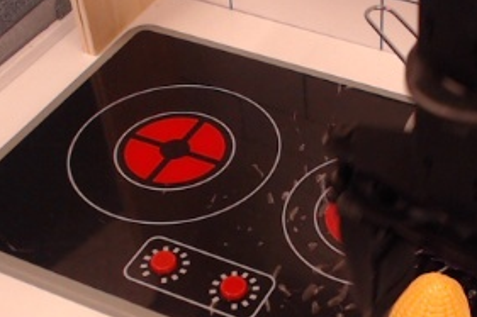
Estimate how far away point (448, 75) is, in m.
0.271
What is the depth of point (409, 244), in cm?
35.8
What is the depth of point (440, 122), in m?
0.283
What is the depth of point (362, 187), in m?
0.331
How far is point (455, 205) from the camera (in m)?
0.300
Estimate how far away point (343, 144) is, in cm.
32.4
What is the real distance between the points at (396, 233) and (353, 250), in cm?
1.6
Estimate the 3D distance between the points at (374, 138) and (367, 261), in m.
0.042
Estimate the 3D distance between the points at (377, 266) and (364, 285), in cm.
1.1
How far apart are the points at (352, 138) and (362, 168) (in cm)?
1.2
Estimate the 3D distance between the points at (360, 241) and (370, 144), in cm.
3.2
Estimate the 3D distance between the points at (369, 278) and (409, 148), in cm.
5.0
